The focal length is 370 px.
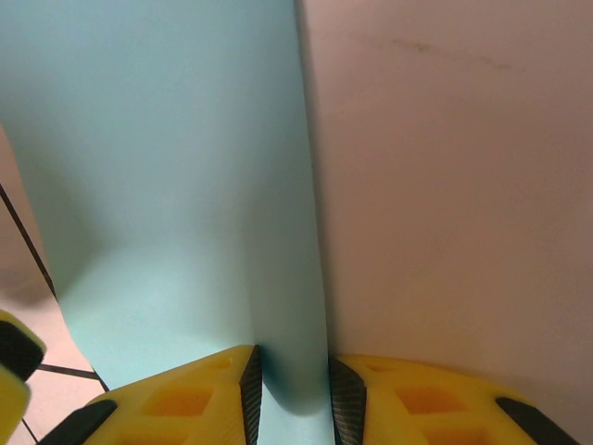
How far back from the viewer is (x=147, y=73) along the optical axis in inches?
2.66

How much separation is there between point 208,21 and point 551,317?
0.073 metres

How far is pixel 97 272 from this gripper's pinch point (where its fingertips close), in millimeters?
63

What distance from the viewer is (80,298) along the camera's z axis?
116mm

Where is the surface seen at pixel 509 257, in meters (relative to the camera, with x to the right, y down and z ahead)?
(0.034, 0.005, 0.057)

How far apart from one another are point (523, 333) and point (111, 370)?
0.424ft

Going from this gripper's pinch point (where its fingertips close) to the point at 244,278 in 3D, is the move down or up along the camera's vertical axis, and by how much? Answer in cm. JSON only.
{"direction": "up", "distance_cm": 2.3}

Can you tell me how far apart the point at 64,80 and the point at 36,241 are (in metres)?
0.059

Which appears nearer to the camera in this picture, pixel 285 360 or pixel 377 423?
pixel 377 423

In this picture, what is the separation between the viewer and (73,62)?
0.075 meters

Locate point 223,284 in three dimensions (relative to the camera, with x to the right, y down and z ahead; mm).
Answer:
(-16, 13, 83)

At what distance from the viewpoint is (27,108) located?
8.7 centimetres

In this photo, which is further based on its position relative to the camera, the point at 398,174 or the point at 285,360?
the point at 285,360

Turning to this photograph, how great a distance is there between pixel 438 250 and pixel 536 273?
1.5cm

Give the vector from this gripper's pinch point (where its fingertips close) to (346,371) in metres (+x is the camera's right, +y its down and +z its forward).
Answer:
(0.009, -0.003, -0.015)

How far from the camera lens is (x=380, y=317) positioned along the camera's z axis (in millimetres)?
70

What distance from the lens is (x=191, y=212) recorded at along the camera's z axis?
78 mm

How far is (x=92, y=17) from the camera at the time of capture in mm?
68

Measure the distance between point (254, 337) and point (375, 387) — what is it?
0.103 feet

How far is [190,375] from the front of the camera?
0.237ft

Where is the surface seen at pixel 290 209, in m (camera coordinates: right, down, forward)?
(-0.001, -0.003, 0.067)

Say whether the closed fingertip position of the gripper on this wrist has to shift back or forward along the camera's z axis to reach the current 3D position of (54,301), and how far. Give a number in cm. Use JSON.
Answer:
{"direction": "forward", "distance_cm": 3.3}

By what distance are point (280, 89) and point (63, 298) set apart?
10.8 cm

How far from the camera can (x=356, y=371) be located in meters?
0.074
